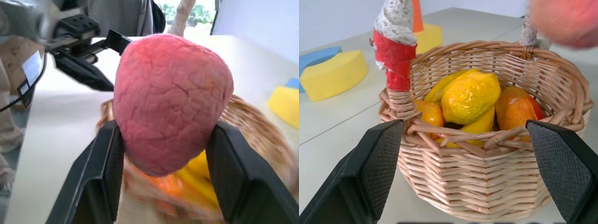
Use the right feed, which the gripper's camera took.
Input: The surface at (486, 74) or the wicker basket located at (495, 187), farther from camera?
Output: surface at (486, 74)
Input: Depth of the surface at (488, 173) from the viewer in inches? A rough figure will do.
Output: 5
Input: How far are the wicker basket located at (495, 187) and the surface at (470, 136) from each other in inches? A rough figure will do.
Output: 2
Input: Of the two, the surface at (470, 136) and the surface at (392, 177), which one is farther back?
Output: surface at (470, 136)
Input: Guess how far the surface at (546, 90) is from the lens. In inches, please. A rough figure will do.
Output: 9
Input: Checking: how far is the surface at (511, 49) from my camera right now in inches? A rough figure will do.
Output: 9
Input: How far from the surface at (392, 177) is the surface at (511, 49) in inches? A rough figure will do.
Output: 9
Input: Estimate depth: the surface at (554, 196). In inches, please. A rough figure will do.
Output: 3
